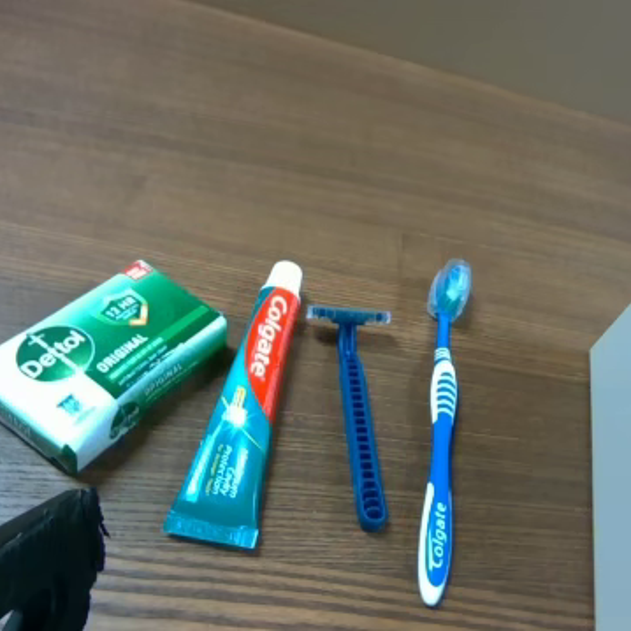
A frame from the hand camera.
Q: The gripper needs to line up with the green soap carton near (67, 384); what side-to-side move does that take?
A: left: 116 millimeters
Q: How much does the wrist need to advance for the fingertips to be even with the green soap carton near (67, 384)?
A: 109 millimeters
